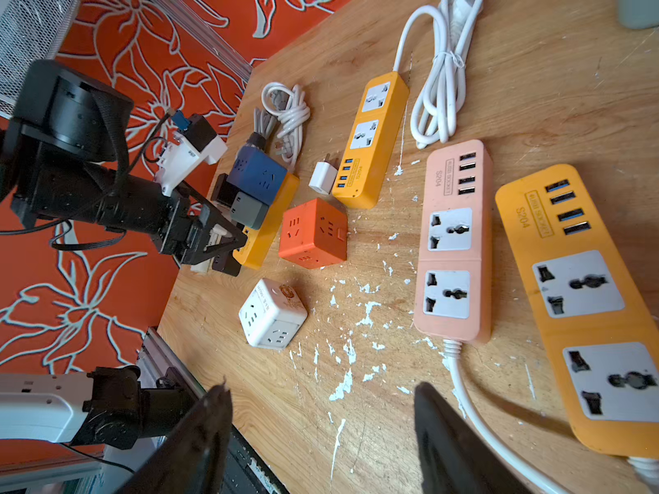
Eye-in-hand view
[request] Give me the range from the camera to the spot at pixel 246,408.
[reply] 372 millimetres
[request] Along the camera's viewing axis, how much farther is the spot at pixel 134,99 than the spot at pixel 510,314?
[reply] 423 millimetres
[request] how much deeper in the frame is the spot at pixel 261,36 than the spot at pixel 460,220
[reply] 467 millimetres
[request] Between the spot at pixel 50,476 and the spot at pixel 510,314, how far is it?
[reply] 916 millimetres
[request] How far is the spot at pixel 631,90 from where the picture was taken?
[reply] 207 millimetres
